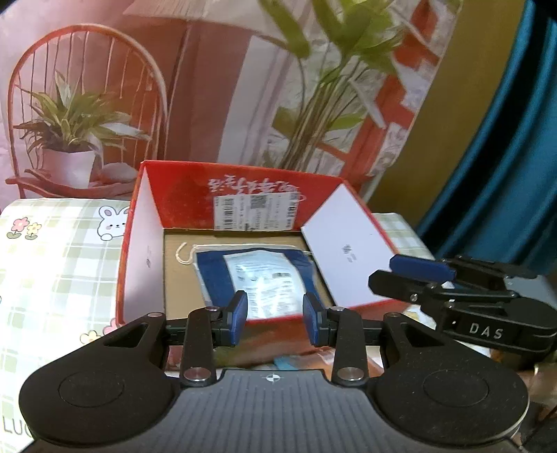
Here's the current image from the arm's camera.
[INFO] further back: the spot at column 297, row 342 or the spot at column 325, row 247: the spot at column 325, row 247
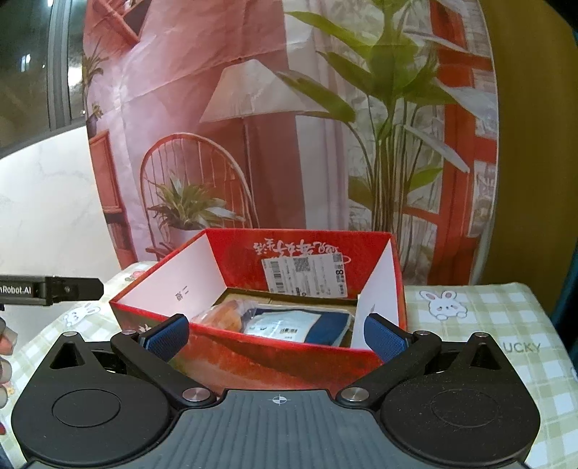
[INFO] further back: the spot at column 299, row 260 or the spot at column 56, row 238: the spot at column 56, row 238
